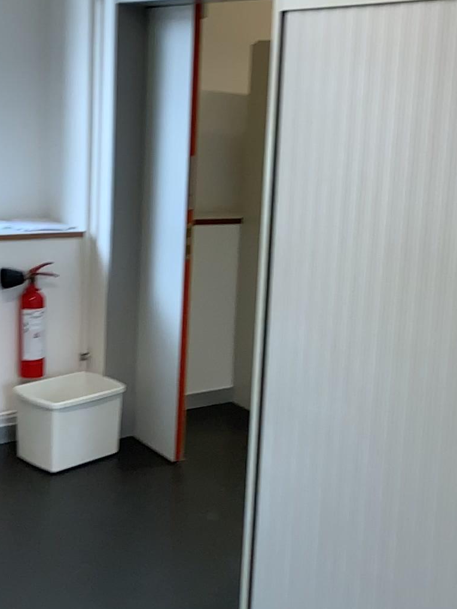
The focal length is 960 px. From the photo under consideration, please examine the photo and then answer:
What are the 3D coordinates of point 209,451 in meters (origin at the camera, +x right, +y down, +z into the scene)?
(-0.08, 0.68, 4.48)

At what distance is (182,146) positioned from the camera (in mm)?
4044

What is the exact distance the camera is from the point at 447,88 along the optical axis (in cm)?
197

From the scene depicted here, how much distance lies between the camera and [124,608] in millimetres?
3103

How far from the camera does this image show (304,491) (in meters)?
2.56

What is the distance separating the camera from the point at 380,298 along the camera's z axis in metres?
2.22

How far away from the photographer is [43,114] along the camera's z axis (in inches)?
186

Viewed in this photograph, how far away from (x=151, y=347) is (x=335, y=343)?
2019mm

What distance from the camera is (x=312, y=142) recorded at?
2407mm

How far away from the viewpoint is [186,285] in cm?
480

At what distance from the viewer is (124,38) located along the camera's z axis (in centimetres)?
423

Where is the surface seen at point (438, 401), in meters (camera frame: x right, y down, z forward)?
(0.46, 0.21, 2.07)

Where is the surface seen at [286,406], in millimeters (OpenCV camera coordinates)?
(157, 277, 2613)

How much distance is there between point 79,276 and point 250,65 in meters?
1.32
